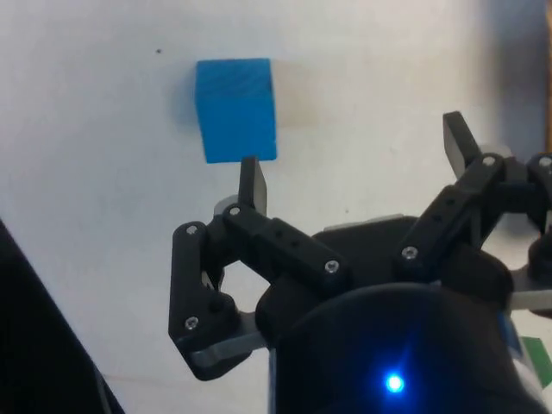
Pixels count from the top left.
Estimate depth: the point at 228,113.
roughly 12.8 inches
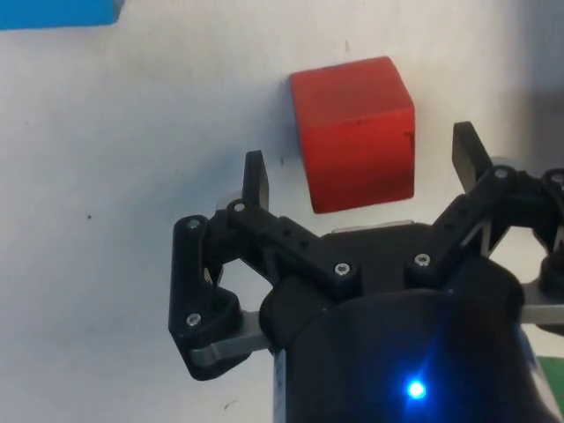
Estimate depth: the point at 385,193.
roughly 9.5 inches
